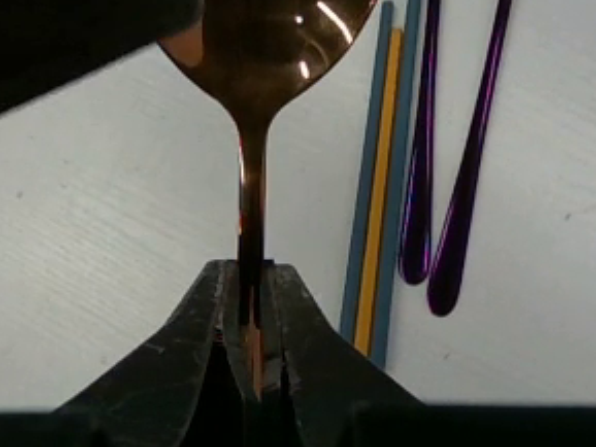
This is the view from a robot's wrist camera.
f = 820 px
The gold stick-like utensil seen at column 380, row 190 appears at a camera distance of 30 cm.
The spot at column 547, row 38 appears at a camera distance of 29 cm.
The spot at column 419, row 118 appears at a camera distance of 30 cm.
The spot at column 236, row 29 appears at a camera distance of 12 cm.
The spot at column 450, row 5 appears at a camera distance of 29 cm.
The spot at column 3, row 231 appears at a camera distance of 33 cm.
